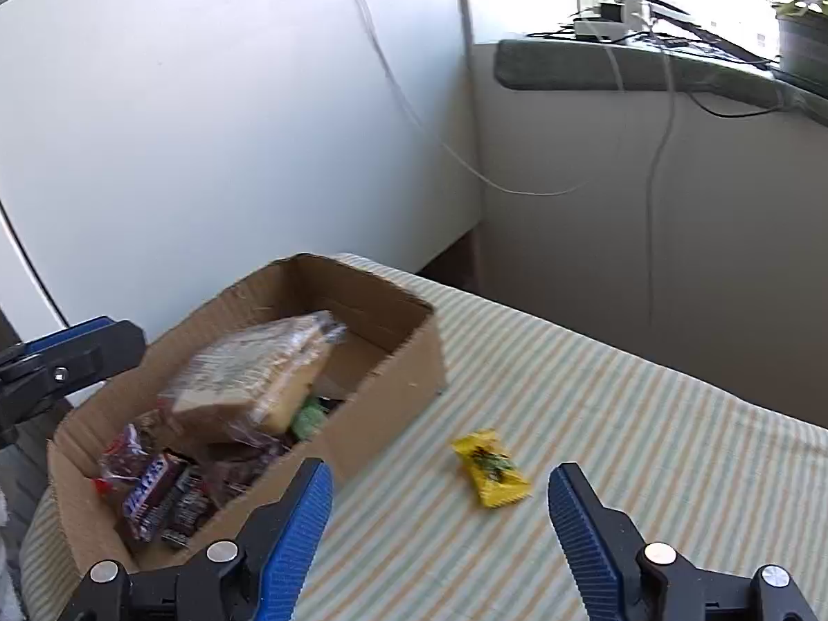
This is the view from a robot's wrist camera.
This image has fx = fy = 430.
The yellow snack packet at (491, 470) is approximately 2.7 cm in width.
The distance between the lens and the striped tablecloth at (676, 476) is 21.6 cm.
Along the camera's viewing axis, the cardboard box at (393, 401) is 24.3 cm out.
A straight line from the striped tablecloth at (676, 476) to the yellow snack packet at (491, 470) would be 11.1 cm long.
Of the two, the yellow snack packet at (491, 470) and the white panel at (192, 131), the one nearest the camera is the yellow snack packet.
